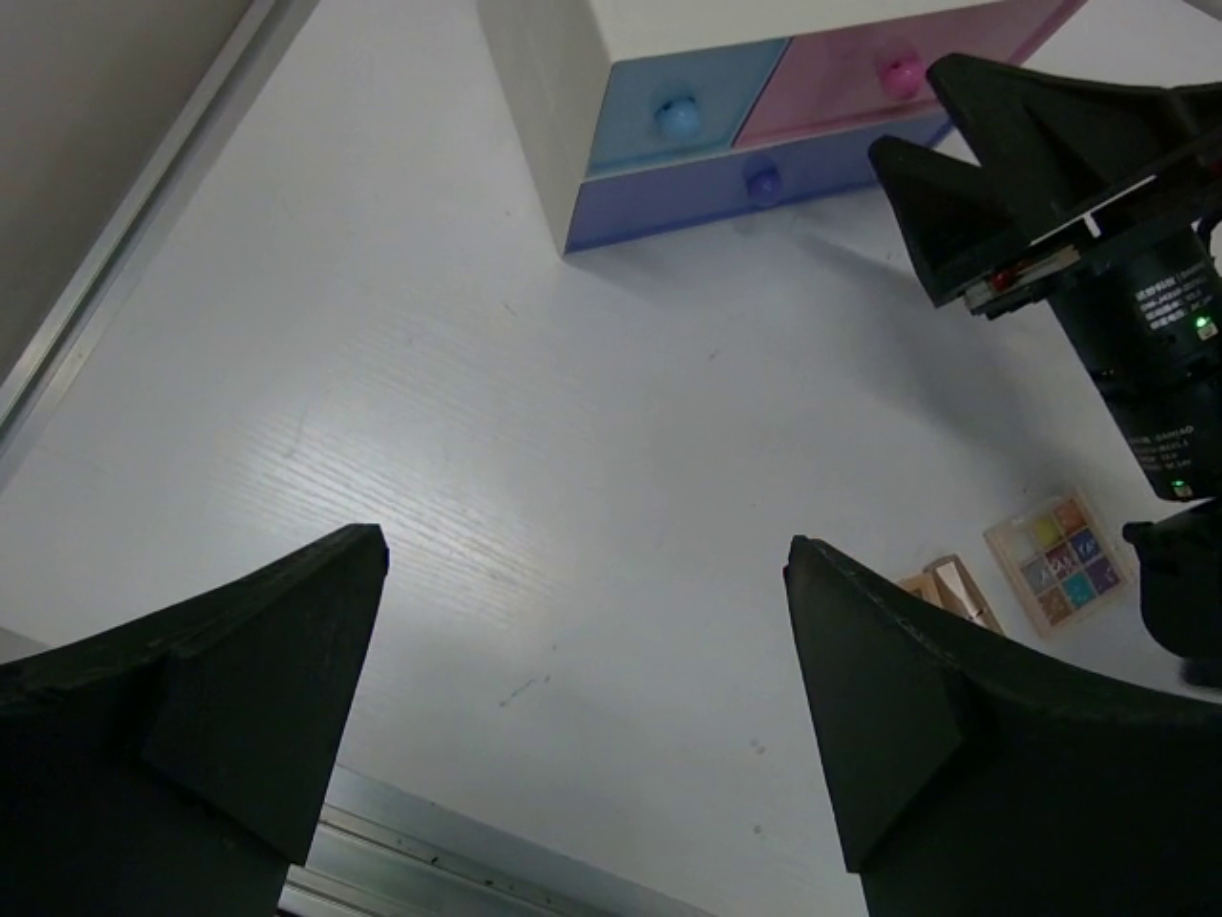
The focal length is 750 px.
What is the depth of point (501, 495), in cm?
38.8
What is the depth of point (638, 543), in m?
0.40
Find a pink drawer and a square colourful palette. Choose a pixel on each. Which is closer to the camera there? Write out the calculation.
Pink drawer: at (850, 77), depth ≈ 33.0 cm
Square colourful palette: at (1062, 568), depth ≈ 43.6 cm
Depths: 33.0 < 43.6
Closer to the camera: pink drawer
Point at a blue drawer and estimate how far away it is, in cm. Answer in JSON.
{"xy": [621, 209], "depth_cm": 38.2}
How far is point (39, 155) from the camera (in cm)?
36.7
